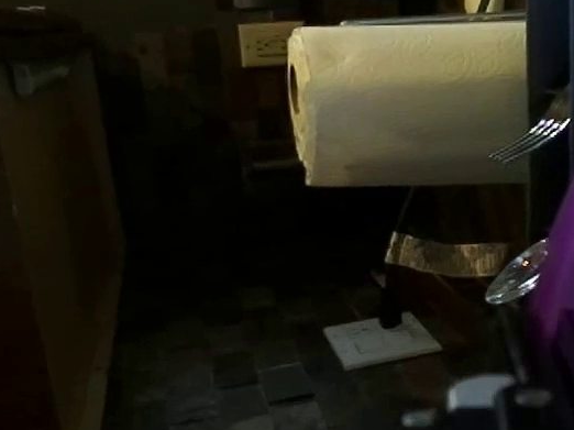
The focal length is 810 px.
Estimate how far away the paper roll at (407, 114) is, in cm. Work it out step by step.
Real size ≈ 13.3 cm
Opposite edges: (405, 25), (410, 184)
Apparent size = √((410 − 405)² + (184 − 25)²) = 159 px
Depth = focal length × real size / apparent size = 810 × 13.3 / 159 = 67.8 cm
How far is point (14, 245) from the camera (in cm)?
55.1
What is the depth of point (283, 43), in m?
1.515
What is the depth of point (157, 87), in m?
1.475
